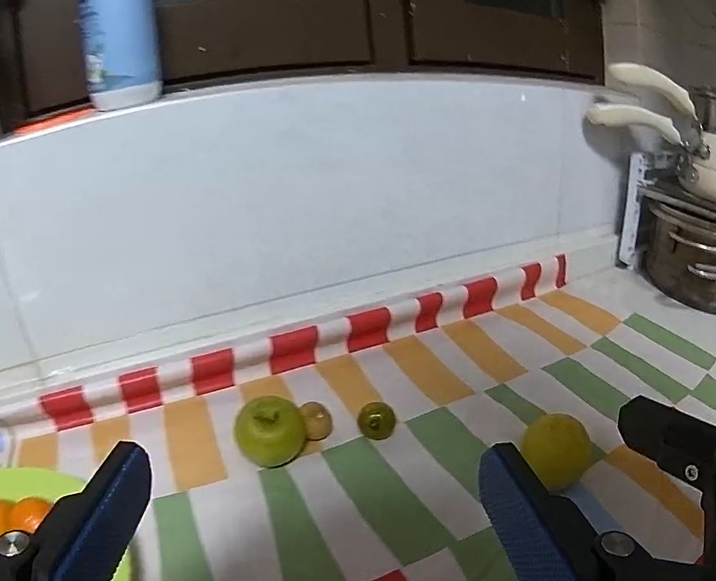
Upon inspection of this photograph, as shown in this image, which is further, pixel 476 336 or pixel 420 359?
pixel 476 336

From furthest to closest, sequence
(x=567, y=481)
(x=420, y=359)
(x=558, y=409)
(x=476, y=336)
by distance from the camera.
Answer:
(x=476, y=336), (x=420, y=359), (x=558, y=409), (x=567, y=481)

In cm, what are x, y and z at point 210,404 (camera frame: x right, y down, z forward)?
(-12.4, 9.6, 38.0)

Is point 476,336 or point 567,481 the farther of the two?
point 476,336

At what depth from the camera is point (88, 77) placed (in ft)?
0.991

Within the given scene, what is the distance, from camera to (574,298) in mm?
522

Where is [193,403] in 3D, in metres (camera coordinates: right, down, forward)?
(-0.140, 0.097, 0.380)

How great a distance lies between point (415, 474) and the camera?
0.303m

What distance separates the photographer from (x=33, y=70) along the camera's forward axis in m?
0.309

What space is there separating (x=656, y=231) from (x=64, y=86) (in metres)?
0.685

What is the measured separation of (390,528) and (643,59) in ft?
2.228

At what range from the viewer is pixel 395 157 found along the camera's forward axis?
424mm

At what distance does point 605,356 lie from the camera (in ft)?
1.371

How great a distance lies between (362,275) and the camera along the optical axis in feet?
1.485

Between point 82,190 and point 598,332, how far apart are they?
0.499m

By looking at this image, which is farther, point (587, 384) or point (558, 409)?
point (587, 384)

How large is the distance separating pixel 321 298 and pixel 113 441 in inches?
8.84

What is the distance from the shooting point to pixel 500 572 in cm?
22.6

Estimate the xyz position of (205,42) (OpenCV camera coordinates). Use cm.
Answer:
(-13.2, -22.8, 37.3)

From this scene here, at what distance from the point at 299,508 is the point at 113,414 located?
0.639 ft

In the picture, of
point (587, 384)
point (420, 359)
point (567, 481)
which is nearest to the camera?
point (567, 481)

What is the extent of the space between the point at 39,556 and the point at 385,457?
27.9 cm

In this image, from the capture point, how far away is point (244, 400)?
0.386 metres
